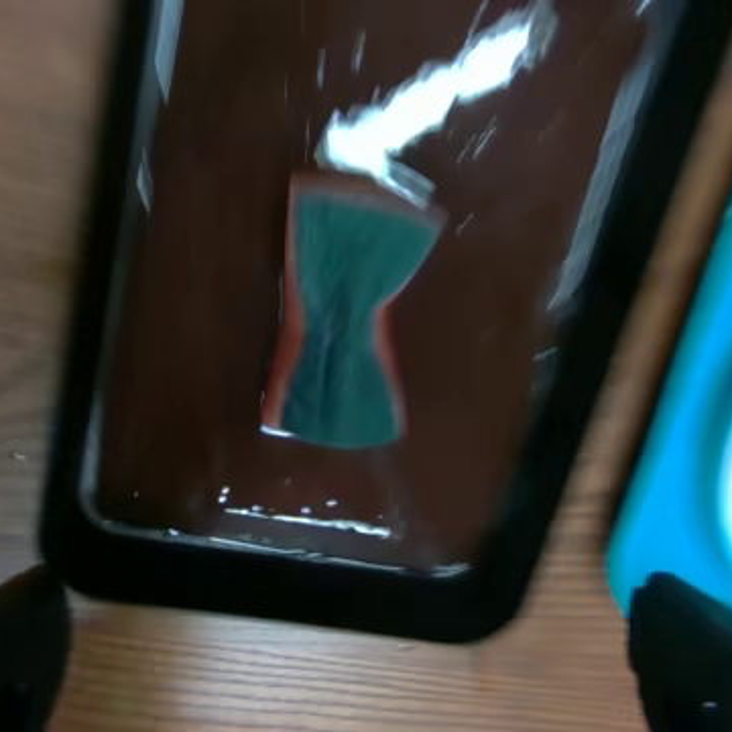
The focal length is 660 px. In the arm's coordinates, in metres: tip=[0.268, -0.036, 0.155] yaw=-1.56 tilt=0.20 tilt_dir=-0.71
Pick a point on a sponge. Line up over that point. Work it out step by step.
Sponge: at (360, 234)
Where the gripper would land: (292, 328)
Gap right in the image: about 0.024 m
Gap up in the image: about 0.036 m
Image right, in the arm's axes = (cos(yaw), sin(yaw)) = (cos(-1.56), sin(-1.56)) = (0.011, -1.000)
Image up, in the arm's axes = (-sin(yaw), cos(yaw)) = (1.000, 0.011)
Move = gap right * image right + gap up * image up = 0.024 * (0.011, -1.000) + 0.036 * (1.000, 0.011) = (0.036, -0.024) m
Target = tip + move = (0.268, -0.036) + (0.036, -0.024) = (0.304, -0.060) m
Length of the move = sqrt(0.036^2 + (-0.024)^2) = 0.043 m
Lined up before moving (within 0.02 m)? 0.043 >= 0.02, so no
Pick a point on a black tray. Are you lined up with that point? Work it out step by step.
Black tray: at (120, 568)
Where the gripper would land: (292, 328)
Gap right in the image: about -0.069 m
Gap up in the image: about -0.090 m
Image right, in the arm's axes = (cos(yaw), sin(yaw)) = (cos(-1.56), sin(-1.56)) = (0.011, -1.000)
Image up, in the arm's axes = (-sin(yaw), cos(yaw)) = (1.000, 0.011)
Move = gap right * image right + gap up * image up = -0.069 * (0.011, -1.000) + (-0.090) * (1.000, 0.011) = (-0.091, 0.068) m
Target = tip + move = (0.268, -0.036) + (-0.091, 0.068) = (0.177, 0.032) m
Length of the move = sqrt((-0.091)^2 + 0.068^2) = 0.114 m
Lined up (within 0.02 m)? 0.114 >= 0.02, so no
